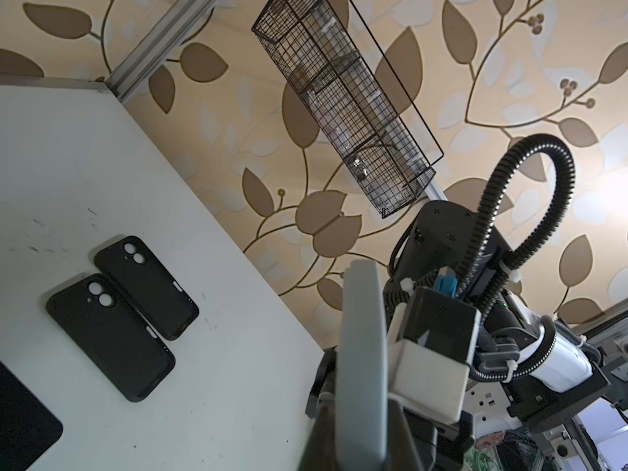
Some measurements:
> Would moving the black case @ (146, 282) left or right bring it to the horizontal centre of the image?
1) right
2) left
1) right
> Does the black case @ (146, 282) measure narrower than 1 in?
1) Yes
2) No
2) No
